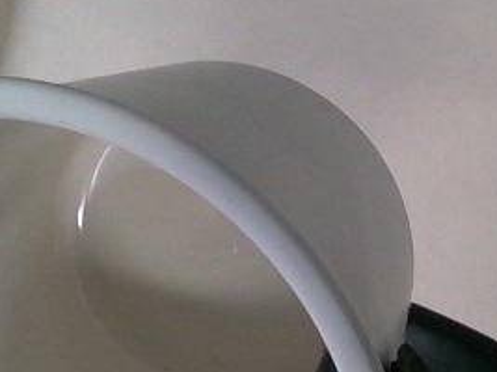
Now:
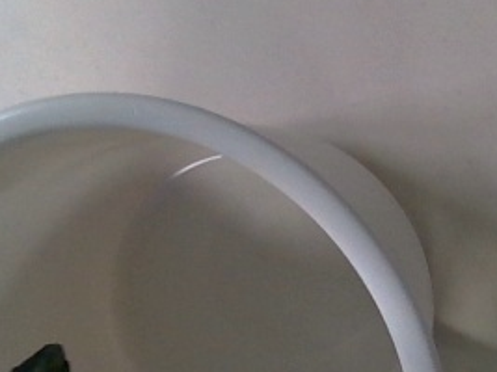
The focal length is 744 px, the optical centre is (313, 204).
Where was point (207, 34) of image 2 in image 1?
[288, 12]
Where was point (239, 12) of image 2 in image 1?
out of view
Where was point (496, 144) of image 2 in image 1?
[491, 15]
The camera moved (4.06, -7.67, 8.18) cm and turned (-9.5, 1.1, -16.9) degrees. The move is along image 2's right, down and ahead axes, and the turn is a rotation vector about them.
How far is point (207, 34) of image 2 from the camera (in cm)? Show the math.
Match in image 1: (288, 12)
Lens distortion: small
Corrected for the turn = (288, 12) rotated by (9.5, -1.1, 16.9) degrees = (351, -126)
Parallax in y = -126 − 34 = -160 px
Pixels from centre = -126 − 204 = -330 px
Depth = (focal length × move down − pixels from centre × move ahead) / parallax = (744 × (-7.67) − (-330) × 8.18) / (-160) = (-5706.48 − (-2699.4)) / (-160) = -3007.08 / (-160) = 18.8 cm
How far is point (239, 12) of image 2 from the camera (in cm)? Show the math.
Match in image 1: out of view, so can't triangulate
Depth by eye ≈ 18.4 cm
